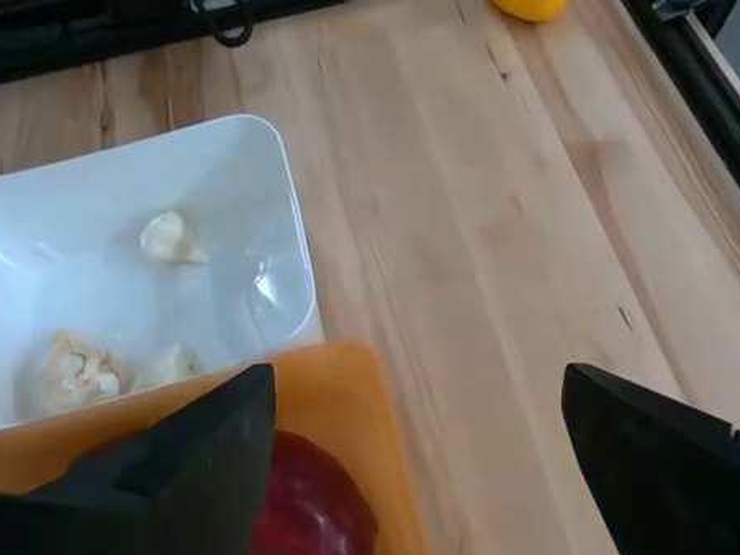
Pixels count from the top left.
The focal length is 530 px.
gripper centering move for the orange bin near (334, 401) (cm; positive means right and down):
(-3.6, 9.5)
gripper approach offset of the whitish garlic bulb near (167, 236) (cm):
22.1
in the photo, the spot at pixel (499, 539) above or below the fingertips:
below
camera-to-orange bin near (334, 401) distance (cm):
28.1
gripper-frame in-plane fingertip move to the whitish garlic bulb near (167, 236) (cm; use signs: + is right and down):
(-14.3, 2.4)
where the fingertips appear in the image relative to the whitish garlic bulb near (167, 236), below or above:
below
